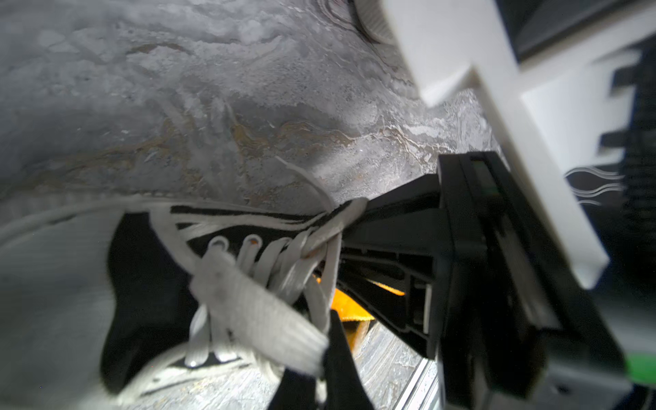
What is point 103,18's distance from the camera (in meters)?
0.142

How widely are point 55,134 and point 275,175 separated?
0.132 m

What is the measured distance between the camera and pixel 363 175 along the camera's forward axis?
246mm

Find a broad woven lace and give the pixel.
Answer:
(256, 312)

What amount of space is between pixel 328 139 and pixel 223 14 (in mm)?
124

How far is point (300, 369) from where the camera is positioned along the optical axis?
0.210 feet

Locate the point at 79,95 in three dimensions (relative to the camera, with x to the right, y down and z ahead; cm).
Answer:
(-14.6, -5.5, 13.7)

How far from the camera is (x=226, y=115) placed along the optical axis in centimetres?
17.8

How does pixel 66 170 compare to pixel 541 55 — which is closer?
pixel 541 55

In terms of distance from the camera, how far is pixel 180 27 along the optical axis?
0.532 ft

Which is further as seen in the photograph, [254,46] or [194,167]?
[254,46]

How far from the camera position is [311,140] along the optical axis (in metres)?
0.215

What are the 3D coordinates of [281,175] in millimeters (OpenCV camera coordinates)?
(-36, -15, 201)

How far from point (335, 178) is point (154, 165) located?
14.6cm

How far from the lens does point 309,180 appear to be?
21.4cm

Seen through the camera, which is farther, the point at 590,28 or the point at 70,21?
the point at 70,21

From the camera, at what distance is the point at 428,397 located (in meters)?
0.303

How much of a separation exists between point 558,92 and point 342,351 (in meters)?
0.089
